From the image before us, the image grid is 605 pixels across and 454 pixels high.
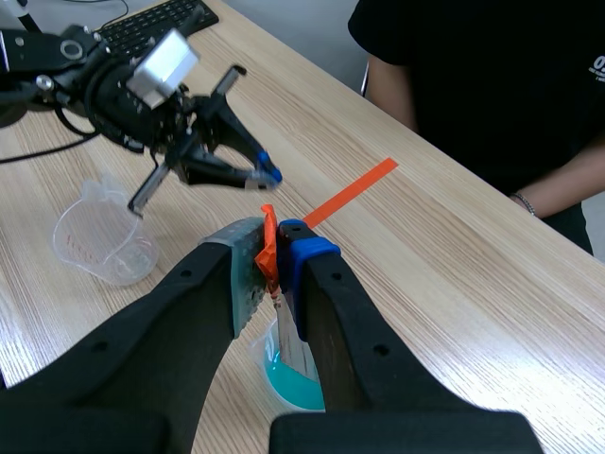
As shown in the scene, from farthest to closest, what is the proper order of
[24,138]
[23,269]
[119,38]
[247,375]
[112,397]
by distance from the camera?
[119,38] > [24,138] > [23,269] > [247,375] > [112,397]

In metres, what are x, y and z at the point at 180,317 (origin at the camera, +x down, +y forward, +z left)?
(0.019, 0.077, 0.027)

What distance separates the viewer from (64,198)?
53.2cm

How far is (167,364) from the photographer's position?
2.92 inches

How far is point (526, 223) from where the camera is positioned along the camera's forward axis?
46.8cm

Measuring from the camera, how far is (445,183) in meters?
0.507

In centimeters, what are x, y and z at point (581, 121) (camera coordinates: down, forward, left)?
(-14.9, 52.6, -39.5)

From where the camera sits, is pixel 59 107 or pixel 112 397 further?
pixel 59 107

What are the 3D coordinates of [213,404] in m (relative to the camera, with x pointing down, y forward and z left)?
(0.186, 0.381, 0.099)

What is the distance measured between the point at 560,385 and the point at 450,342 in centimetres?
11.2

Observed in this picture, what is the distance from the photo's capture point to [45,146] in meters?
0.589

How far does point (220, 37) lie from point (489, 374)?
0.719m

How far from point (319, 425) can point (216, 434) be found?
38.4 cm

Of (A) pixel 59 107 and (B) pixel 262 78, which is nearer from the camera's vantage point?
(A) pixel 59 107

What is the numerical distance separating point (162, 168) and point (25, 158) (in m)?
0.411

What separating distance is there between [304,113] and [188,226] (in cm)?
25.7

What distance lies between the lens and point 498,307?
0.416 meters

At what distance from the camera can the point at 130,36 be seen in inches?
28.17

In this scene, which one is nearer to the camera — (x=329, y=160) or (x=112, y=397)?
(x=112, y=397)

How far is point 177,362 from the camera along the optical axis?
0.255ft

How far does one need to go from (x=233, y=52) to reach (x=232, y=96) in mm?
126

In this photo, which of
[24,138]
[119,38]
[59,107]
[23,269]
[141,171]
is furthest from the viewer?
[119,38]

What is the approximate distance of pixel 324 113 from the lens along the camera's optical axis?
1.941 feet
